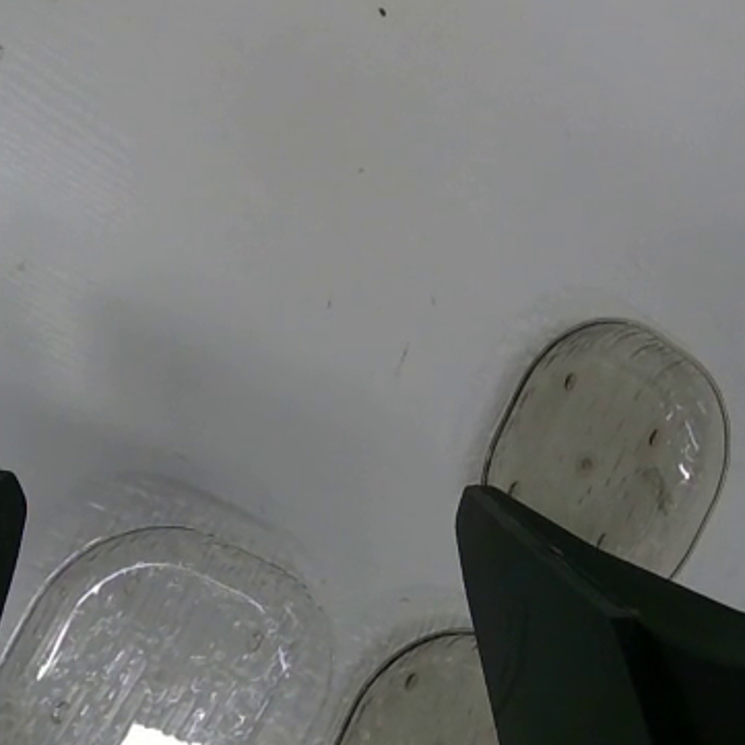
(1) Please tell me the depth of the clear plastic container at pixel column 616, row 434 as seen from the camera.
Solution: 425 mm
